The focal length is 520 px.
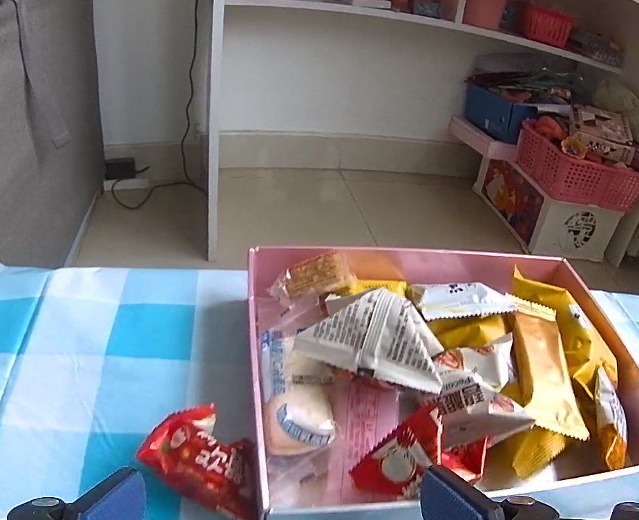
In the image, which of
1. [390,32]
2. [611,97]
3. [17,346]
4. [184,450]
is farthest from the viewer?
[390,32]

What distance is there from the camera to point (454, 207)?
4.161 feet

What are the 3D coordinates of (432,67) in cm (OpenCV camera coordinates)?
(28.7, -49.6, 123.2)

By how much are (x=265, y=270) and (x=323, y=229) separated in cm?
73.4

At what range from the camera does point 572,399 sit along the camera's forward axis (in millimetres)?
259

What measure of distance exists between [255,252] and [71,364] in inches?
5.62

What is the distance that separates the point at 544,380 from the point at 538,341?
3.2 centimetres

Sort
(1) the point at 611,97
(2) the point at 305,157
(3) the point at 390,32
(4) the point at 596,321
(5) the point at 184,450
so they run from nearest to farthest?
(5) the point at 184,450, (4) the point at 596,321, (1) the point at 611,97, (3) the point at 390,32, (2) the point at 305,157

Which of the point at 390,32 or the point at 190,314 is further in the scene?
the point at 390,32

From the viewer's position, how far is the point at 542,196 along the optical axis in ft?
3.524

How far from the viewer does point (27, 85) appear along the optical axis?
570mm

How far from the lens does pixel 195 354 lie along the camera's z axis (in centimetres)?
31.7

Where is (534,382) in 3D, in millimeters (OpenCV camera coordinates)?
(121, 64, 264)

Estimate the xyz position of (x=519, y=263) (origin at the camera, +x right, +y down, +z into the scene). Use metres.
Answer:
(0.156, -0.002, 0.384)

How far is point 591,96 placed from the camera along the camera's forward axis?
1.100 metres

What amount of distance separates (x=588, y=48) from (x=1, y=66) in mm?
1188

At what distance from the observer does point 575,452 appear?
0.903 feet

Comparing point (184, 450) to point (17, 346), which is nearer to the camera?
point (184, 450)

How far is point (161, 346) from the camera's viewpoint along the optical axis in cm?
31.8

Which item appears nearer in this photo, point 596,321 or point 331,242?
point 596,321

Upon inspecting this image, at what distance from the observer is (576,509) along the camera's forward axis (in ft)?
0.780

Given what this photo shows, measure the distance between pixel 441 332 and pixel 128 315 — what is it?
21.0 cm

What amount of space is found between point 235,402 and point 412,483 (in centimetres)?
12.5
